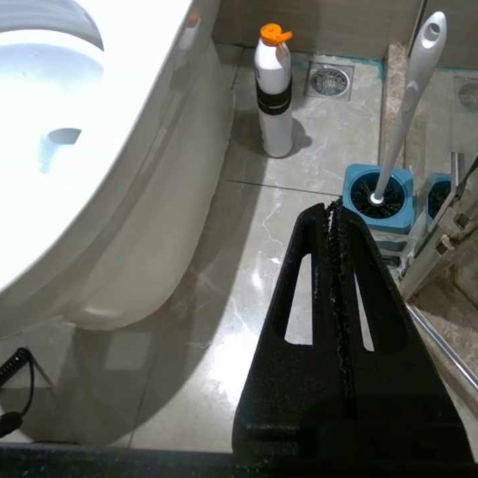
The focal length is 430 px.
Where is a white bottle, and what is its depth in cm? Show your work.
Pixel: (273, 81)
Endpoints: (257, 90), (291, 90)
Apparent size = 291 - 257 = 34 px
True size ≈ 5.5 cm
Distance from the camera = focal length * true size / apparent size = 430 * 5.5 / 34 = 69.6 cm
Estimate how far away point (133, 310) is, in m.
0.671
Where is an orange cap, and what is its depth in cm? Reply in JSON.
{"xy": [273, 37], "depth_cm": 59.4}
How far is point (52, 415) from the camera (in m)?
0.656
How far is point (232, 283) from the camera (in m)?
0.732
